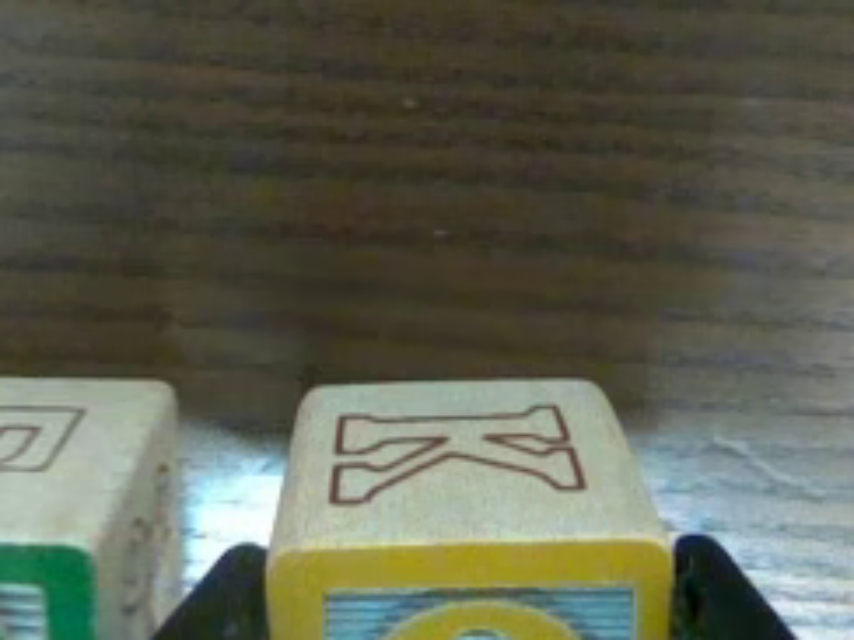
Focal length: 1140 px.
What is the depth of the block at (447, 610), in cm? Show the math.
True size ≈ 2.8 cm
Endpoints: (271, 610), (666, 610)
Size in pixels = 666 - 271 = 395 px
Depth = focal length × true size / size in pixels = 1140 × 2.8 / 395 = 8.1 cm
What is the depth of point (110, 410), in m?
0.10
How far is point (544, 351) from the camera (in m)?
0.11
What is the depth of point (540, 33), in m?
0.10
